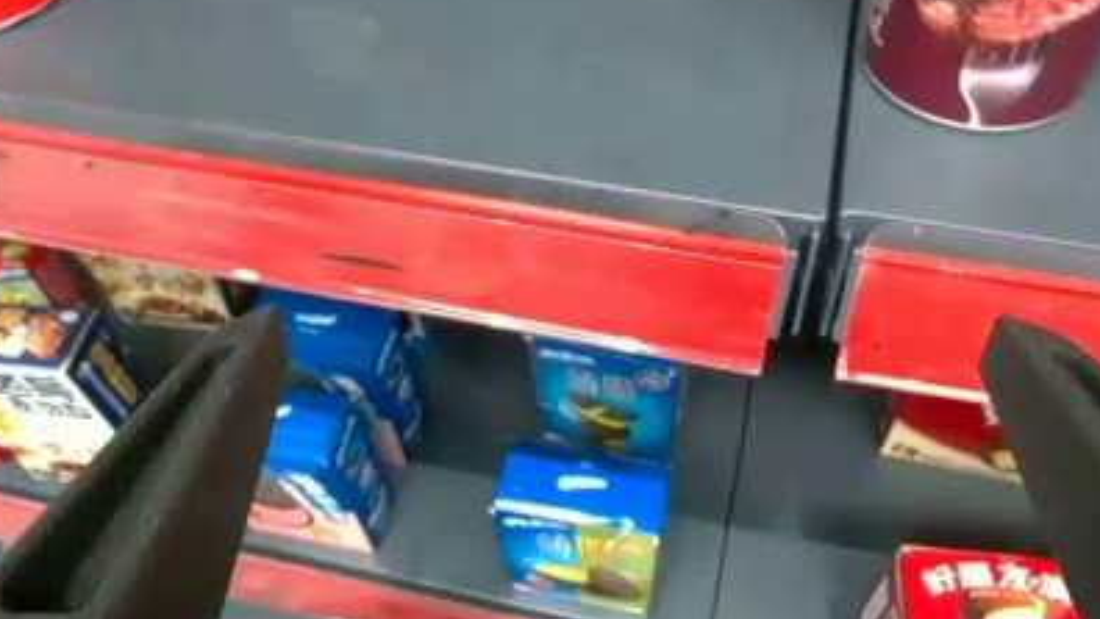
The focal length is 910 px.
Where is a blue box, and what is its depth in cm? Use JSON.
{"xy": [576, 509], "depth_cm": 45.3}
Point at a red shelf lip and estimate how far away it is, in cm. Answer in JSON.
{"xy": [545, 270], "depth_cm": 25.6}
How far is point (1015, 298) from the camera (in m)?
0.23
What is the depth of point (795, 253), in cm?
24.3
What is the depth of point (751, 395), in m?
0.65
